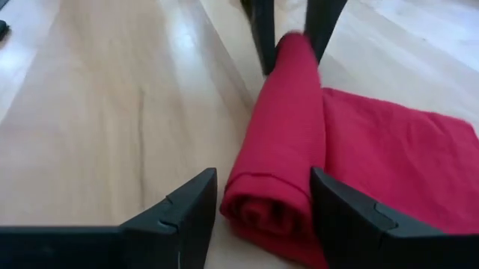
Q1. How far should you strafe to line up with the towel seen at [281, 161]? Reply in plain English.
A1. From here, 5 mm to the right.

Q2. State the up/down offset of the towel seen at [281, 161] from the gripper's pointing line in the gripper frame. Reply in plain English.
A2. Shift 13 mm up to line up.

